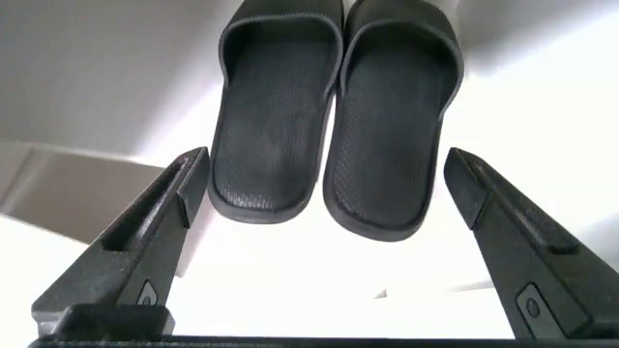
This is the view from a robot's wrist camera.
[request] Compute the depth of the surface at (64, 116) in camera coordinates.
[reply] 20.0 cm
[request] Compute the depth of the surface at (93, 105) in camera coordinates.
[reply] 20.3 cm
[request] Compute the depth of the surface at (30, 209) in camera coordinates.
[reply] 17.9 cm
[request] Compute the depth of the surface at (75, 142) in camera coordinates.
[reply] 19.6 cm
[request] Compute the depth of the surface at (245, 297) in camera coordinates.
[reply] 32.2 cm
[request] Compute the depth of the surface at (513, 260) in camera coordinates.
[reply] 8.5 cm
